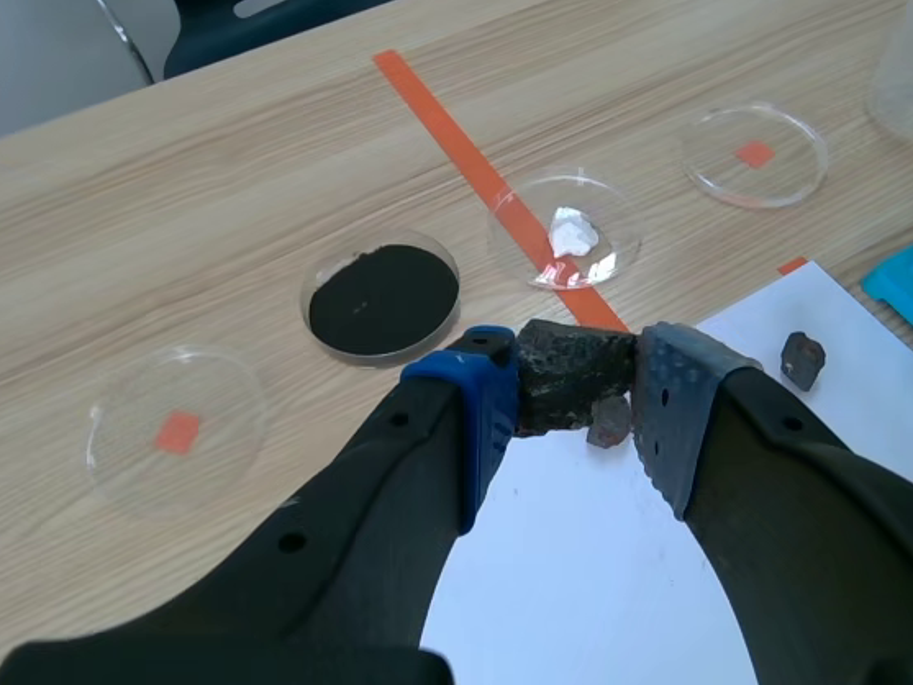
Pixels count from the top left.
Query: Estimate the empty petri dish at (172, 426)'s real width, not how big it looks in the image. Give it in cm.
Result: Around 9.1 cm
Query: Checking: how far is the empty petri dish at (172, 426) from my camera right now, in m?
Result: Around 0.330 m
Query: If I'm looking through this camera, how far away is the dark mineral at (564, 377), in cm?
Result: Around 14.5 cm
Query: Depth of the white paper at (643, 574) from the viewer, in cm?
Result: Around 28.4 cm
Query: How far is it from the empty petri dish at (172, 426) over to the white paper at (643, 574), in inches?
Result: Around 9.7 in
